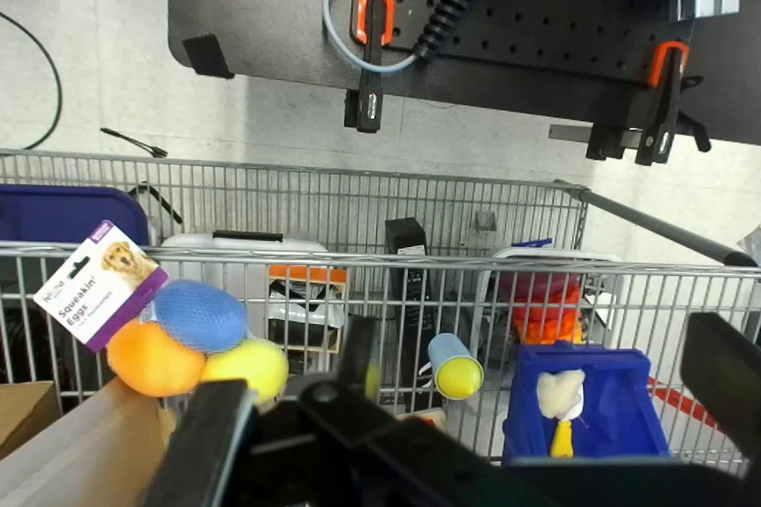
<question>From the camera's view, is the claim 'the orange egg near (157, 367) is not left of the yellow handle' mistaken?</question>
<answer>yes</answer>
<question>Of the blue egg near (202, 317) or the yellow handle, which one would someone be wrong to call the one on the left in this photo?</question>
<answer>the yellow handle</answer>
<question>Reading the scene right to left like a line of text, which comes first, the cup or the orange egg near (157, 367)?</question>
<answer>the cup</answer>
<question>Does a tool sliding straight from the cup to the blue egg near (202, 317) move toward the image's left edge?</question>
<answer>yes</answer>
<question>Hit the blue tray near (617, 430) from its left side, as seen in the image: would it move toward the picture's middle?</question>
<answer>no</answer>
